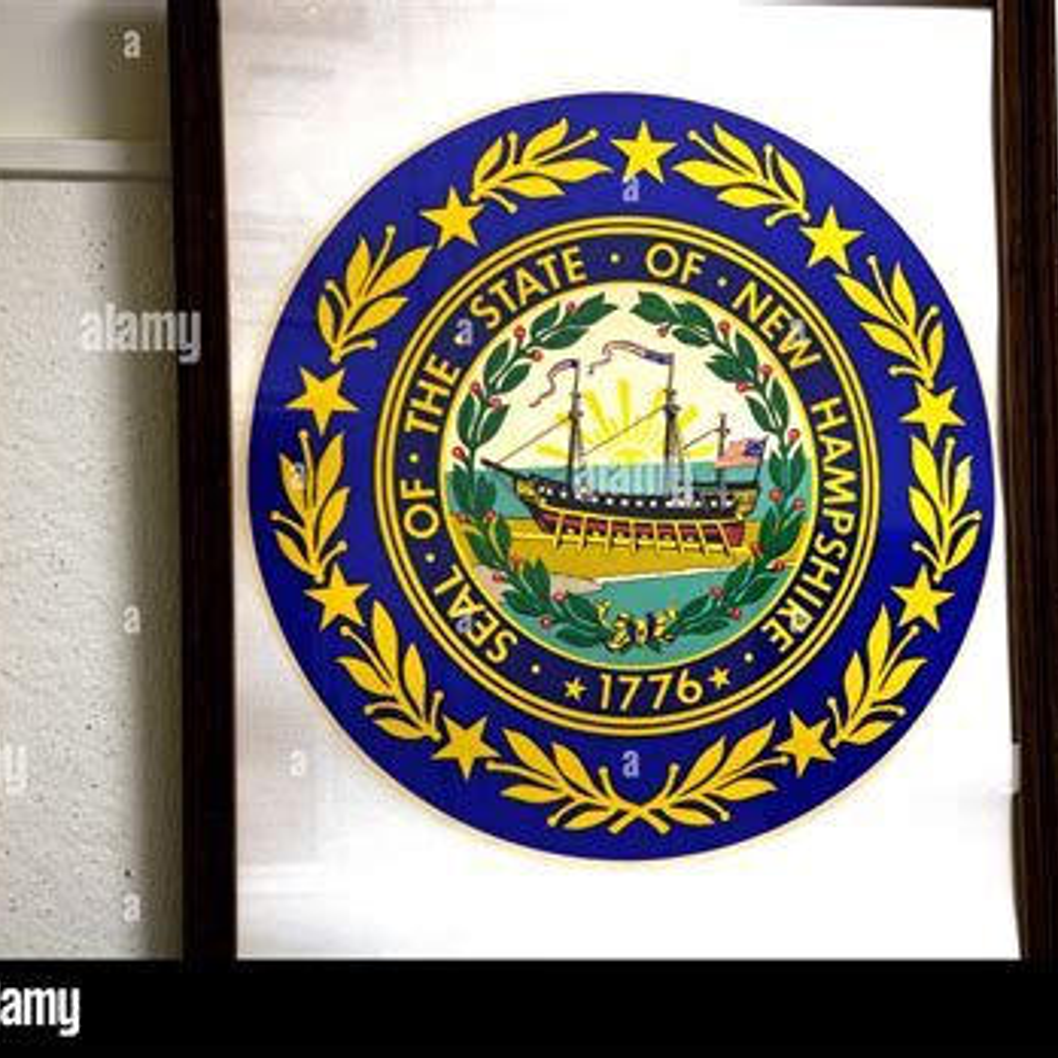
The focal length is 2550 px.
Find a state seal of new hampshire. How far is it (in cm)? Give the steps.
Location: (618, 478)
Edges: (515, 107), (728, 843)
Apparent size = sqrt((728 - 515)^2 + (843 - 107)^2) = 766 px
True size ≈ 45.0 cm
Depth = focal length * true size / apparent size = 2550 * 45.0 / 766 = 149.8 cm
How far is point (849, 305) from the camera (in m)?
1.515
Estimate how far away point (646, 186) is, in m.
1.509
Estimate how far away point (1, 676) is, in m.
1.492
